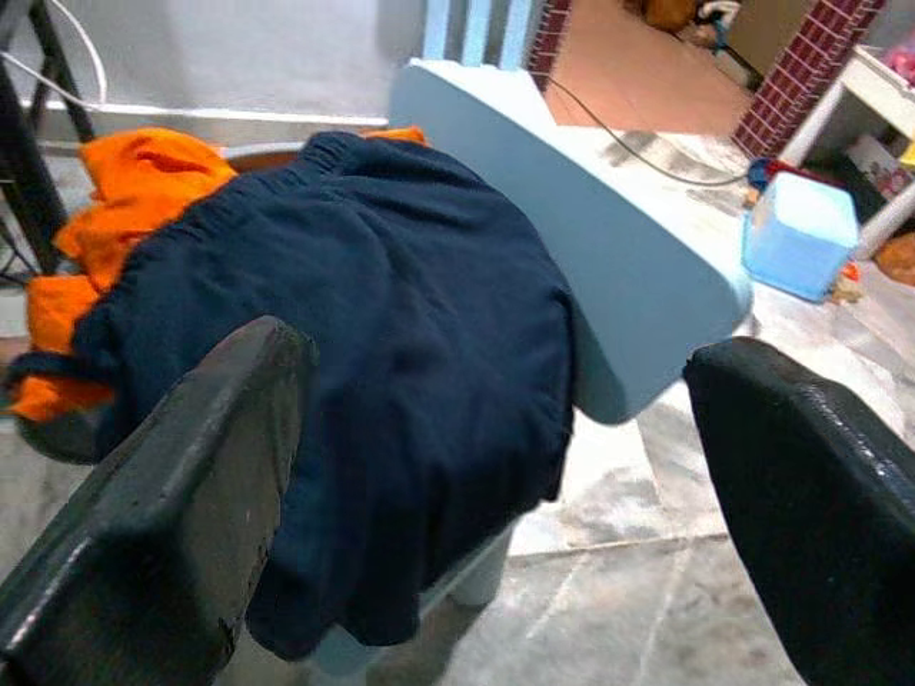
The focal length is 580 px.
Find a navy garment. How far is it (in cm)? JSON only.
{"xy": [426, 292], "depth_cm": 38.2}
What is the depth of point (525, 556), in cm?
90.9
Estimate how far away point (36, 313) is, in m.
0.324
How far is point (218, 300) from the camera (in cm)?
29.9
